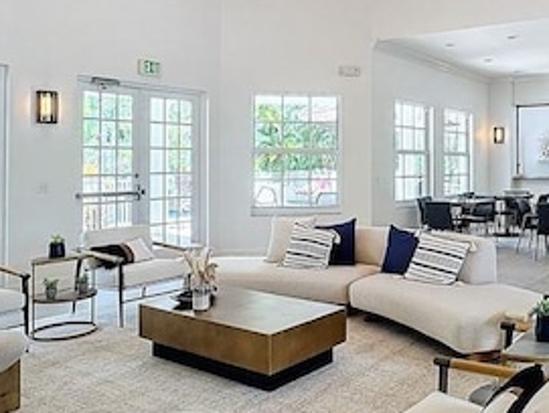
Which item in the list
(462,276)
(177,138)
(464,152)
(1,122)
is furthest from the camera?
(464,152)

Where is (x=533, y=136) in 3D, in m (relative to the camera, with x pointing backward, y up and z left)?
(-13.09, 1.73, -6.42)

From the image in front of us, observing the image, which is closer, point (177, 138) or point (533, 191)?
point (177, 138)

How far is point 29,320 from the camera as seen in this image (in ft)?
17.3

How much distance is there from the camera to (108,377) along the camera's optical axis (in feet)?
13.7

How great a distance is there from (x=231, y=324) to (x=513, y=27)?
5820 millimetres

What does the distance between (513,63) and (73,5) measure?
7.45 m

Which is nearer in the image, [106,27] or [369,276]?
[369,276]

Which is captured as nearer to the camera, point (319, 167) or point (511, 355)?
point (511, 355)

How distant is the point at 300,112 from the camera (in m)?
8.61

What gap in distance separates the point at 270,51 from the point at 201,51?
95 cm

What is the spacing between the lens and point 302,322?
12.6 feet

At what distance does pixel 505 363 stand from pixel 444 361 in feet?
2.50

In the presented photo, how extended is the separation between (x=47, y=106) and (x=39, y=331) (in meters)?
2.55

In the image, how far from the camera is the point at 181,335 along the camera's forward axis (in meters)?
4.19

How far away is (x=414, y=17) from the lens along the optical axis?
7.91 metres

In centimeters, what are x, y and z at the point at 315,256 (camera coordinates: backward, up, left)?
(-550, -45, -43)

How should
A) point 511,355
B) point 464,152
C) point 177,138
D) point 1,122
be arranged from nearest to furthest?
point 511,355 < point 1,122 < point 177,138 < point 464,152

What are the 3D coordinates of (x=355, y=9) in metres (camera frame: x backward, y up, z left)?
(-8.40, 2.98, -1.25)

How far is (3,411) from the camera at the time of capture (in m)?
3.67

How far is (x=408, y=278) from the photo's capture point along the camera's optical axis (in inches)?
188

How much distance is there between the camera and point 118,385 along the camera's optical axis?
402 centimetres

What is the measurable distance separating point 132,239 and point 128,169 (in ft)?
5.40
